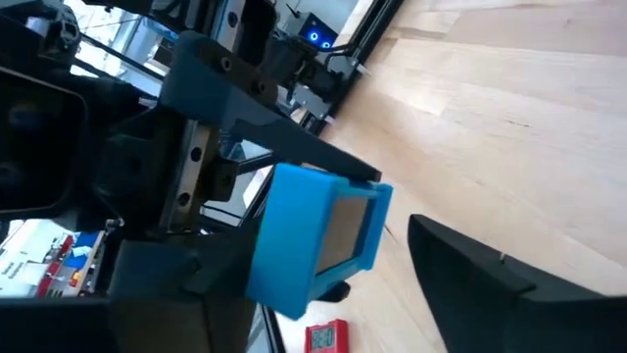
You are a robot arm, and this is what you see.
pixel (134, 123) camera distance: 12.9 cm
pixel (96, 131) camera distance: 12.6 cm
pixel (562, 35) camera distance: 29.6 cm
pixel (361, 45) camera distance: 58.7 cm
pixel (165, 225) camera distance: 13.5 cm
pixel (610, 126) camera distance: 23.8 cm
